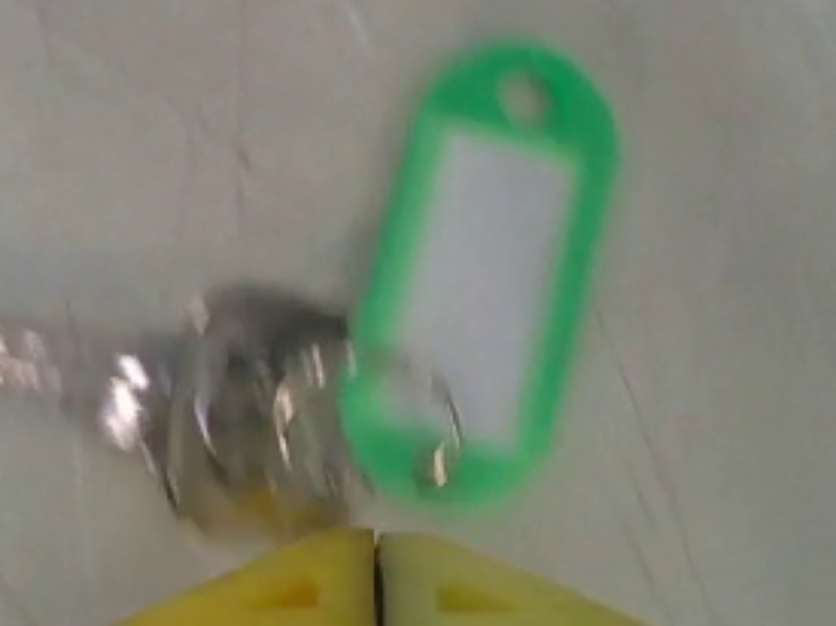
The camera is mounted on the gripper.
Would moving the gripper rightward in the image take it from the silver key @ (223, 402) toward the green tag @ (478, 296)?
yes
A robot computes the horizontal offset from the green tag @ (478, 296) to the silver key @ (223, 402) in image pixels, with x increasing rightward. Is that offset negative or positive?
negative
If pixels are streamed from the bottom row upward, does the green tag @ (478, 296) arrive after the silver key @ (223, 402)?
yes
